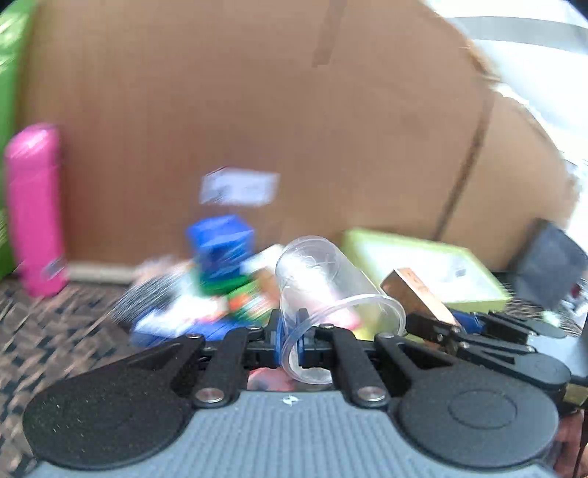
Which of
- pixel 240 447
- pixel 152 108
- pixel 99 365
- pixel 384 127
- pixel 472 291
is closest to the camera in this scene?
pixel 240 447

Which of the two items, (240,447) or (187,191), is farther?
(187,191)

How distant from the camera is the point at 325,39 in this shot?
251mm

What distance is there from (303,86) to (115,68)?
8.69 inches

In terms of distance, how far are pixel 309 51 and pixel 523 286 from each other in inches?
33.75

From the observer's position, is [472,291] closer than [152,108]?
No

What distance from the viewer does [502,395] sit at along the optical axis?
44 millimetres

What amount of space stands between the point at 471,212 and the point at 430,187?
0.176m

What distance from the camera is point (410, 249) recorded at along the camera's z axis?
1.504 ft

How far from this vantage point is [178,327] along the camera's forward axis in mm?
217

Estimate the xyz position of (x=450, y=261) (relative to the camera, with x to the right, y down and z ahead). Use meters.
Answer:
(0.319, 0.026, 0.488)

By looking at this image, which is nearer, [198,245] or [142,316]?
[142,316]

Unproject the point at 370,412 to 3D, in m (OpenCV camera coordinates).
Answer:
(0.017, 0.036, 0.050)

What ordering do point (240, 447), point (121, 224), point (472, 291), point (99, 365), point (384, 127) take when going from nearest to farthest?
1. point (240, 447)
2. point (99, 365)
3. point (121, 224)
4. point (384, 127)
5. point (472, 291)

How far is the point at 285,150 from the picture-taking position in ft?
1.053

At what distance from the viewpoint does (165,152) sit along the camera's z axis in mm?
274

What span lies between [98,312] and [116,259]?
9.2 centimetres

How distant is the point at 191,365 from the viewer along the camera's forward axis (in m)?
0.077

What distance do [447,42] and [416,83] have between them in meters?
0.108

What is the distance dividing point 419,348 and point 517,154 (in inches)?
27.73

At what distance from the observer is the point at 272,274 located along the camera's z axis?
0.294 m

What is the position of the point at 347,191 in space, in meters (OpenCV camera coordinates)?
(0.078, -0.084, 0.383)

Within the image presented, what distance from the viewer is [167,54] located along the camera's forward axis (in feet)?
0.700
